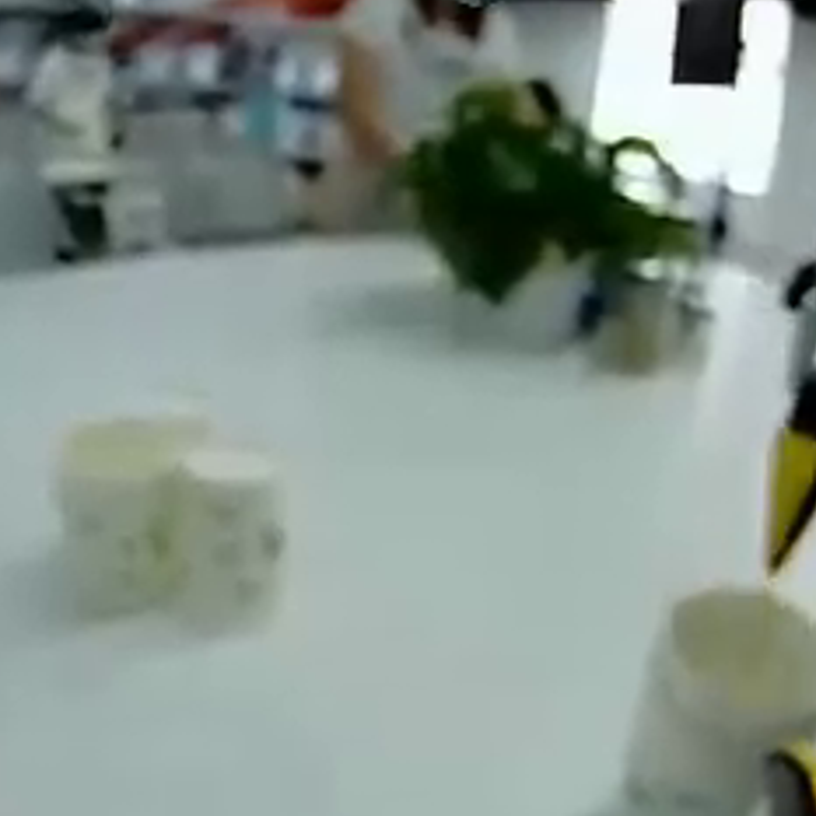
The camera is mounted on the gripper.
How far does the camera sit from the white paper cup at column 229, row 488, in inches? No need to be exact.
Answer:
Estimated at 14 inches.
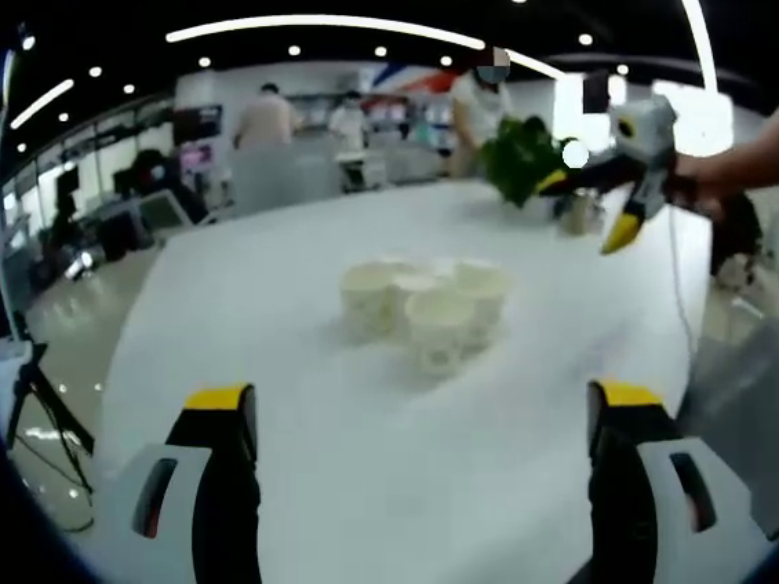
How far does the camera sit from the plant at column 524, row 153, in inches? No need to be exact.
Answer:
Estimated at 27 inches.
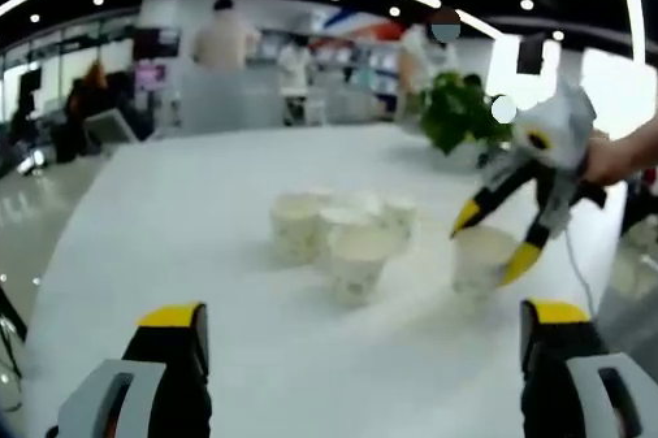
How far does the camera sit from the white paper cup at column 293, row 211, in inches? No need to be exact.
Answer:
Estimated at 14 inches.
